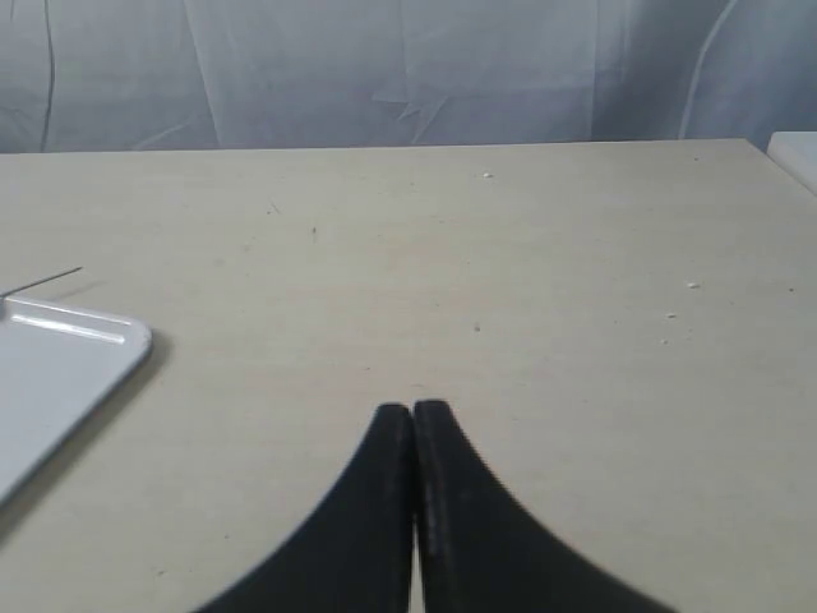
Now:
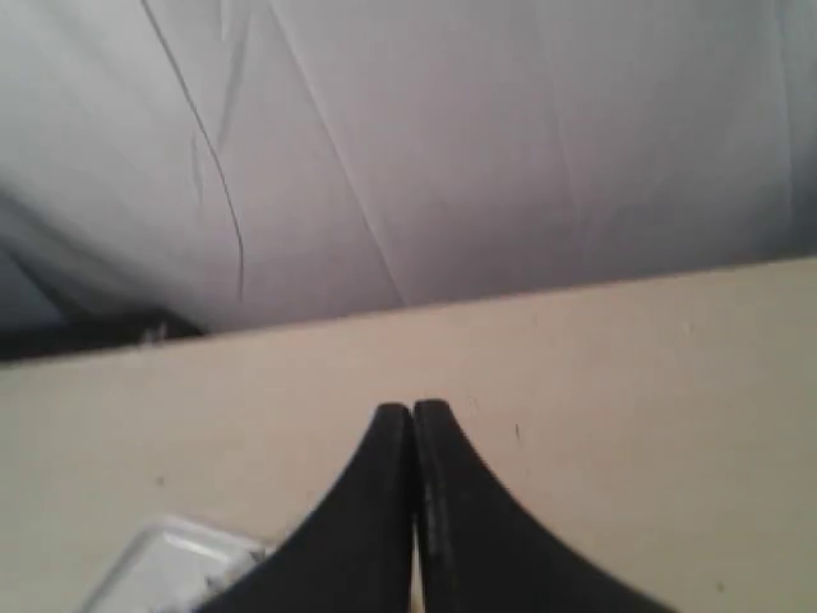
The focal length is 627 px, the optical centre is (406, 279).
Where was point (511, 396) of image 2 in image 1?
[314, 205]
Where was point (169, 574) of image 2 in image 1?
out of view
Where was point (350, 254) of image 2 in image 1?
[175, 105]
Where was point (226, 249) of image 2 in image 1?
[34, 79]
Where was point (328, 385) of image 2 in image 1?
[121, 188]
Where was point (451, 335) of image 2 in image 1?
[266, 167]
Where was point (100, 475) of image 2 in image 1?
out of view
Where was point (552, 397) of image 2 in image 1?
[353, 208]
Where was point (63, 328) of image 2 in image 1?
out of view
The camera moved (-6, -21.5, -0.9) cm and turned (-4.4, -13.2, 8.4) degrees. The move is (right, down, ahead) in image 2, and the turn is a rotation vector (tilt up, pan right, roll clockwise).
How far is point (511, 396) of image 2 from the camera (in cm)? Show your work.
In image 1: (314, 205)
Lens distortion: small
Without the rotation = (314, 205) rotated by (4.4, 13.2, -8.4) degrees = (445, 160)
Disparity in y = 160 - 396 = -236 px
Pixels from centre = 160 - 279 = -119 px
Depth = (focal length * move down - pixels from centre * move ahead) / disparity = (627 * (-21.5) - (-119) * (-0.9)) / (-236) = (-13480.5 - 107.1) / (-236) = -13587.6 / (-236) = 57.6 cm
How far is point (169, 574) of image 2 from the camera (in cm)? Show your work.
In image 1: out of view, so can't triangulate
Depth by eye ≈ 52.0 cm
